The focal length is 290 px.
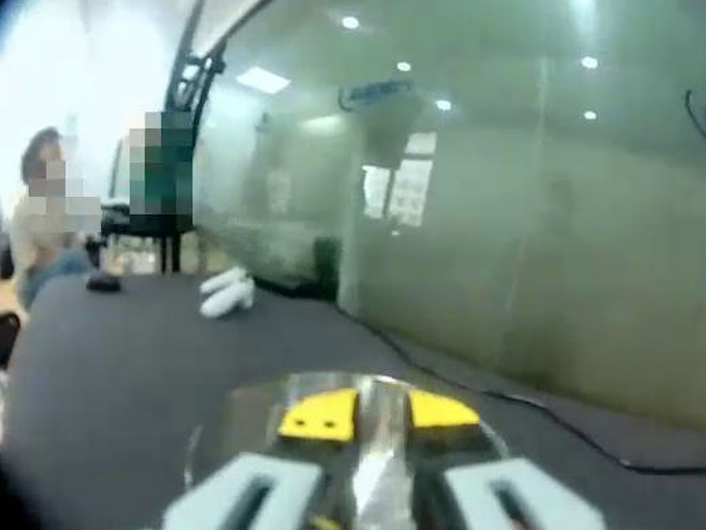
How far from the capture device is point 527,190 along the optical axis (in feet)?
1.32

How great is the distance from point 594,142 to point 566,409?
0.42 m

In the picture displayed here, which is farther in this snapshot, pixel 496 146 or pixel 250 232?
pixel 250 232

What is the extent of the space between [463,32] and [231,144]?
1.18 m

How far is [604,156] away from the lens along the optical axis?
297 mm

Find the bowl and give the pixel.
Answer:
[261,410]

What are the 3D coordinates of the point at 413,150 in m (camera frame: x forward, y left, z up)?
(0.557, -0.122, 0.238)

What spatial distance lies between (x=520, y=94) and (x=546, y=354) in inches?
18.23

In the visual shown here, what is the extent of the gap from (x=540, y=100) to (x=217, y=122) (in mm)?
1680

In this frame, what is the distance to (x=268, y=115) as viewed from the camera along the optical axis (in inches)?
39.15

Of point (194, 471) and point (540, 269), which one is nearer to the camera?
point (194, 471)

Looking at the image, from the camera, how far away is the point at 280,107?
93.1 centimetres

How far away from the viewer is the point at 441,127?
505 mm

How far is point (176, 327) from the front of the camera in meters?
0.41

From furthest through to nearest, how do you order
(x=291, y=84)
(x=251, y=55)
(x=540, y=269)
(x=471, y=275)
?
(x=251, y=55) > (x=291, y=84) > (x=471, y=275) > (x=540, y=269)

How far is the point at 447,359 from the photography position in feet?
1.56

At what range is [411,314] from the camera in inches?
22.95

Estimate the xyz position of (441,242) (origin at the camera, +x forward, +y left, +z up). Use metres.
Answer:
(0.526, -0.168, 0.043)
